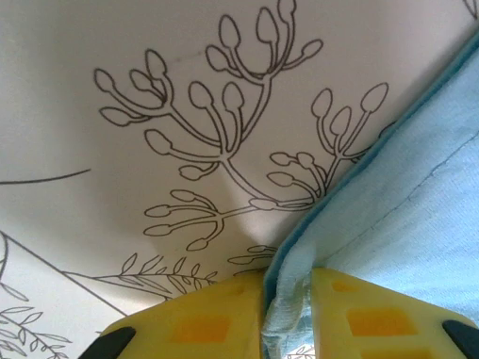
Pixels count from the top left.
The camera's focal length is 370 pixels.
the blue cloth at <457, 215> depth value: 9 cm
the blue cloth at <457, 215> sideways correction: right 4 cm
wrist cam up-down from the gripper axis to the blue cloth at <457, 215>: up 2 cm
